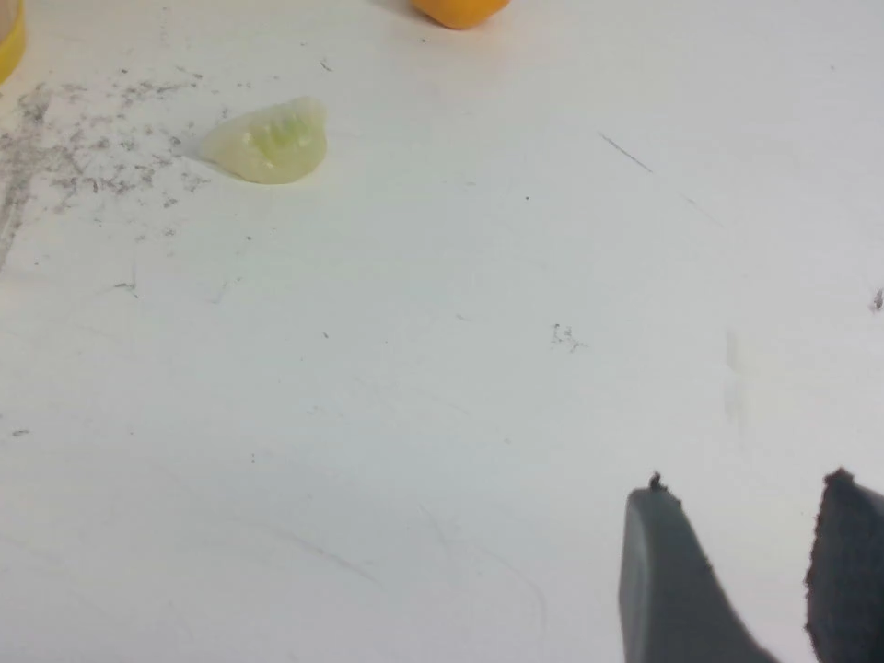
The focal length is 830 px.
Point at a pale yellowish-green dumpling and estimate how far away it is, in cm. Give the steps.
Location: (269, 145)
Opposite edges: (216, 163), (325, 131)
Size in pixels = sqrt((325 - 216)^2 + (163 - 131)^2) = 114 px
True size: about 4.8 cm
Depth = focal length * true size / size in pixels = 830 * 4.8 / 114 = 34.9 cm
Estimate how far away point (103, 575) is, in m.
0.221
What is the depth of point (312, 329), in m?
0.298
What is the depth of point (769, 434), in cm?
29.3
